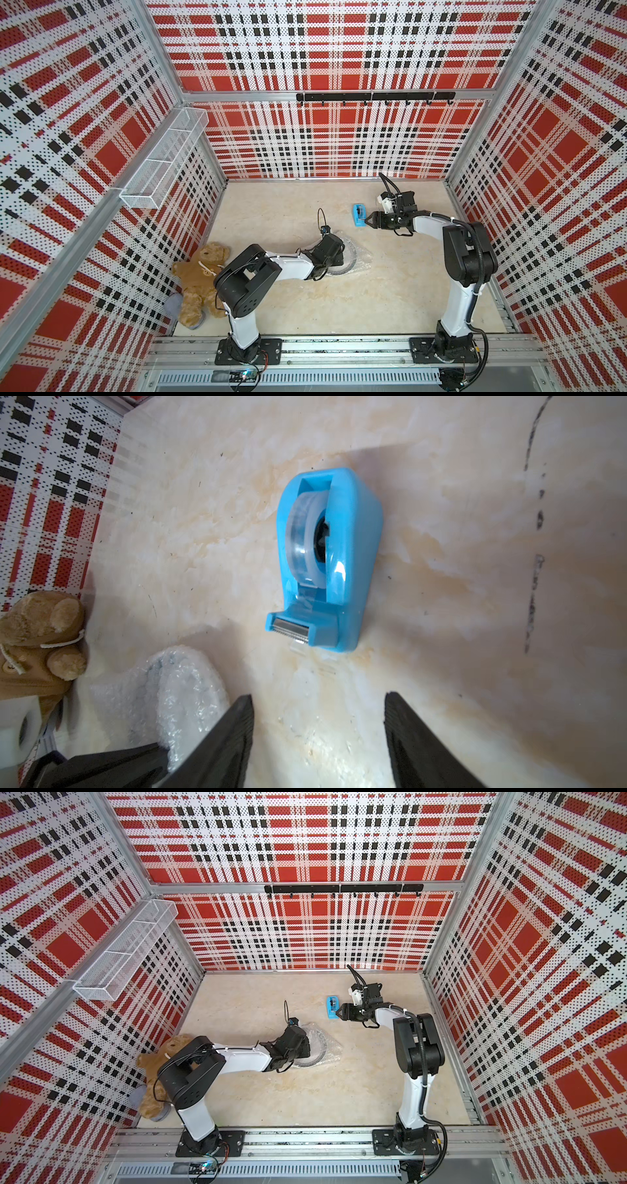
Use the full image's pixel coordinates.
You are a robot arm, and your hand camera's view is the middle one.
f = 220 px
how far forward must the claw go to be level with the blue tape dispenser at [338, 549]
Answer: 48 mm
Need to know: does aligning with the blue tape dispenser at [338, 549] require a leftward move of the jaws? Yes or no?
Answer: no
